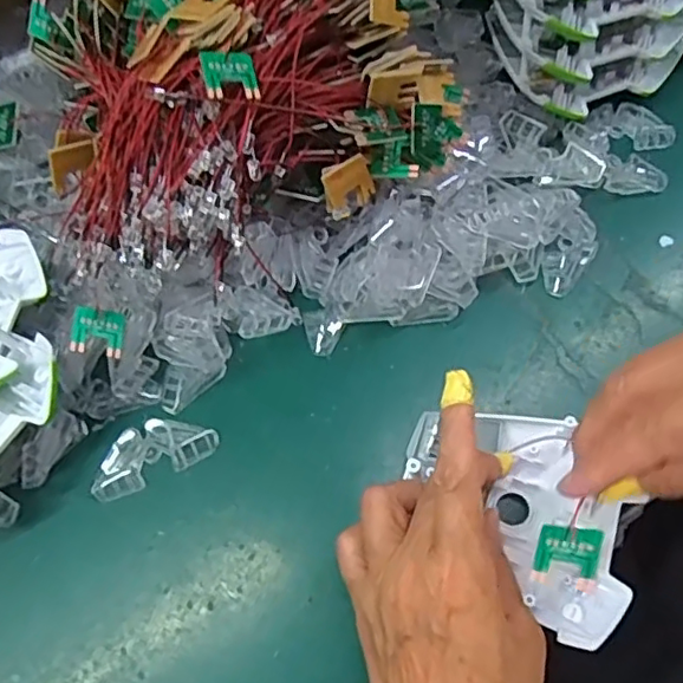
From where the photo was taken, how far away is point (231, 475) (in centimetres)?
34.3

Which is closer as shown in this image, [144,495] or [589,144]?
[144,495]

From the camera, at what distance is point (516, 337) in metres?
0.366

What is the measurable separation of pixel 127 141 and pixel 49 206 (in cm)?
7.4

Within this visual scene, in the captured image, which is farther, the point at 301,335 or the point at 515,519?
the point at 301,335

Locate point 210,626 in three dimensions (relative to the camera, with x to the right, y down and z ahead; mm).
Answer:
(-61, 134, 315)

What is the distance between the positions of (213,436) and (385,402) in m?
0.092

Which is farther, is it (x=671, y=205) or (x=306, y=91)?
(x=671, y=205)

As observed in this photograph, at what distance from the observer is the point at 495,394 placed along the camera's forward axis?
355mm

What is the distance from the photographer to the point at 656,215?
1.278 ft

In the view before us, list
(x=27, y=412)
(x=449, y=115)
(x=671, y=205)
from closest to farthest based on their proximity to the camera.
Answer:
1. (x=27, y=412)
2. (x=449, y=115)
3. (x=671, y=205)

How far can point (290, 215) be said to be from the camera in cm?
36.9

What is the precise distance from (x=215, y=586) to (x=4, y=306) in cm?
17.7

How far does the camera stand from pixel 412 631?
256 millimetres

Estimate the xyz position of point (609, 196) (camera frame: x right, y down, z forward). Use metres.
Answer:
(0.157, -0.085, 0.393)

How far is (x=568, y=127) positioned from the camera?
0.399 metres

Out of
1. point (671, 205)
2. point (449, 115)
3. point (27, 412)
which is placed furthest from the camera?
point (671, 205)

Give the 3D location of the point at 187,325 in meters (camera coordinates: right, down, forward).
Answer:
(-0.081, -0.008, 0.352)

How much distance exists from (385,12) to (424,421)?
0.659 ft

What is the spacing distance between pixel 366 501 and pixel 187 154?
0.609 ft

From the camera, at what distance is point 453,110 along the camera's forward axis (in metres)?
0.350

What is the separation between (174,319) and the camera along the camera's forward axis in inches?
13.87

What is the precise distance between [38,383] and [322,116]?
18.8 centimetres
